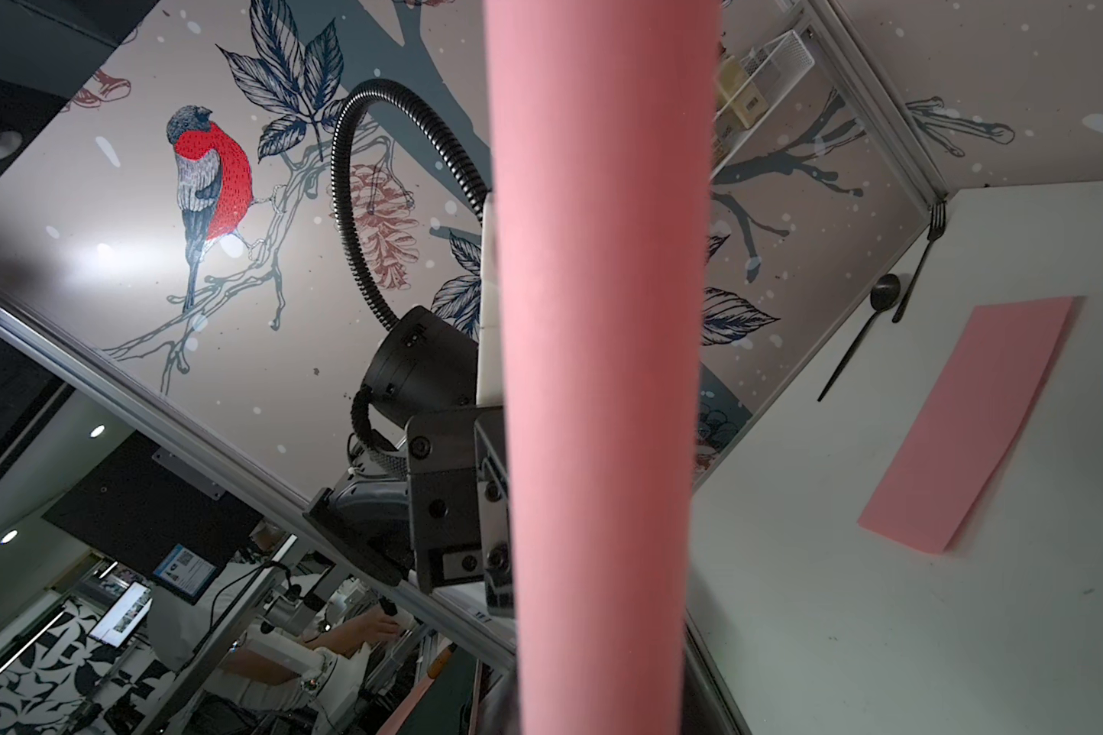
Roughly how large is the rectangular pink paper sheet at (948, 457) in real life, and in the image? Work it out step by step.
Real size: about 30.1 cm
Endpoints: (901, 543), (1034, 301)
Apparent size = sqrt((1034 - 901)^2 + (543 - 301)^2) = 276 px
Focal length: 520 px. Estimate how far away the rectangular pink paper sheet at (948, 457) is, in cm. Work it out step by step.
Depth = focal length * real size / apparent size = 520 * 30.1 / 276 = 56.7 cm
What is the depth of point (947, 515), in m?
0.496
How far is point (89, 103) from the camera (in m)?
0.619
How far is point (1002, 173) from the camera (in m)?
0.751
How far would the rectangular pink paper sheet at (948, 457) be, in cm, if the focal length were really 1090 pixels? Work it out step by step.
Depth = focal length * real size / apparent size = 1090 * 30.1 / 276 = 118.9 cm
